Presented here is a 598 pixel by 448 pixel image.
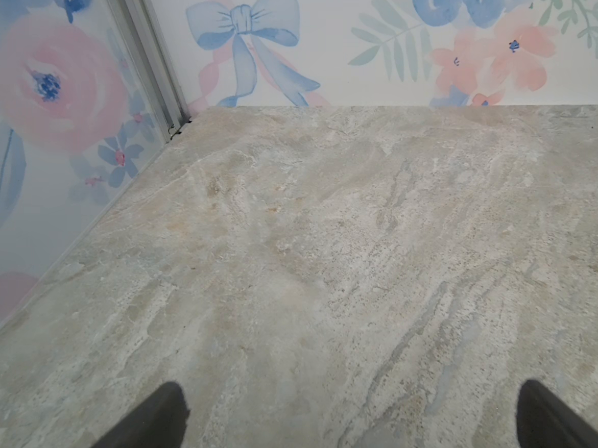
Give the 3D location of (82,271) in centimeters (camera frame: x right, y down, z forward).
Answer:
(-16.2, 3.3, 29.6)

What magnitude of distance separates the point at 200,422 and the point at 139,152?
1.225ft

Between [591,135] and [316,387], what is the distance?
0.364m

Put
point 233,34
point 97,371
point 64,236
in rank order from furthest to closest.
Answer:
point 233,34
point 64,236
point 97,371

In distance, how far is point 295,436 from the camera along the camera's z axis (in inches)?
7.18

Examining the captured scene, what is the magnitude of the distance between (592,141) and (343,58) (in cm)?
29.9

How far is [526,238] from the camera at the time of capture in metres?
0.240

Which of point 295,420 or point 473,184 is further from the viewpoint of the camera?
point 473,184

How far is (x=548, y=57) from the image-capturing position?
36.8 cm

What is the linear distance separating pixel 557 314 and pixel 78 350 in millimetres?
302

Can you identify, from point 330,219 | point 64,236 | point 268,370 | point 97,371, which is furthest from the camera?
point 64,236

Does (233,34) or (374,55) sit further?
(233,34)

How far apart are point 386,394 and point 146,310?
16.9cm

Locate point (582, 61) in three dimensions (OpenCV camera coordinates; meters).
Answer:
(0.347, -0.185, 0.360)

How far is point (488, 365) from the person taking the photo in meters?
0.184

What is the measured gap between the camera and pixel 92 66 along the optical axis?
0.407 metres

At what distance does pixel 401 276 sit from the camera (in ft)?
0.782

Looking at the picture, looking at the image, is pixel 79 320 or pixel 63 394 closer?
pixel 63 394

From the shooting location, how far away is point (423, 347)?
0.200m

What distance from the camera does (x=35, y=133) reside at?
1.164 feet

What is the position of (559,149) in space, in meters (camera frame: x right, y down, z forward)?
(0.267, -0.071, 0.310)

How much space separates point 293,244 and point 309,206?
1.73 inches

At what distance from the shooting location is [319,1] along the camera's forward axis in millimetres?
397
